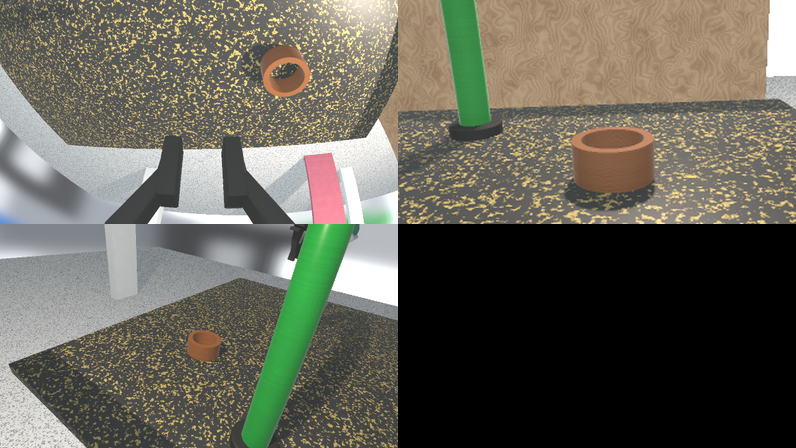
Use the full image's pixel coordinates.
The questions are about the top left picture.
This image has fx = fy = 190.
Is it the case that the point at (55, 110) lies farther from the camera than the point at (242, 44)? Reply YES or NO.
=> YES
Is it the case that the point at (186, 168) lies farther from the camera than the point at (397, 84)? Reply YES or NO.
=> YES
Is it the case that the point at (166, 40) lies farther from the camera than the point at (96, 141)? Reply YES or NO.
=> NO
depth of the point at (353, 32)
Answer in inches.
=> 11.4
how far is it the point at (186, 168) to the point at (55, 110)
Answer in inches.
=> 76.1
